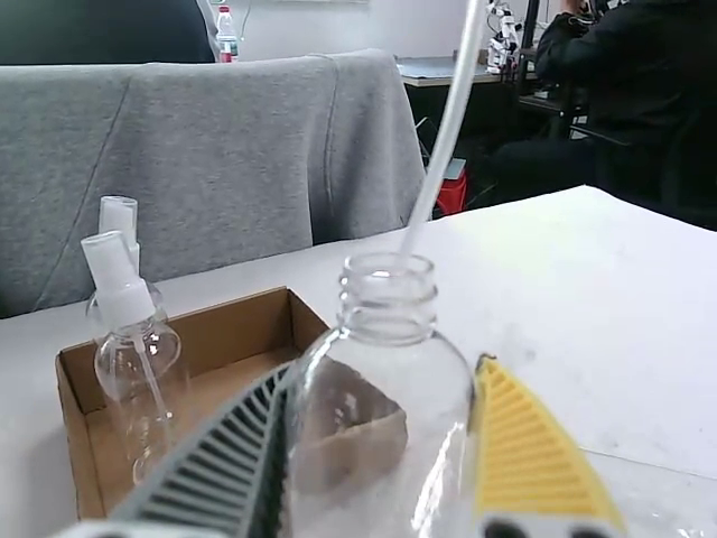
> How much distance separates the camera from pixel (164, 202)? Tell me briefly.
46.7 cm or so.
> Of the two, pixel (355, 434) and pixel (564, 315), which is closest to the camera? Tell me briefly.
Should be pixel (355, 434).
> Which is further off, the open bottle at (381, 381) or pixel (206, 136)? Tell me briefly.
Pixel (206, 136) is the more distant one.
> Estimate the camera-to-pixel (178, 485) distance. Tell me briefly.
Somewhere near 8.0 cm.
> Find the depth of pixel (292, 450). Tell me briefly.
I'd say 10.0 cm.
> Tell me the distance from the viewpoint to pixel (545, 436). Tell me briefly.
It's 8.8 cm away.
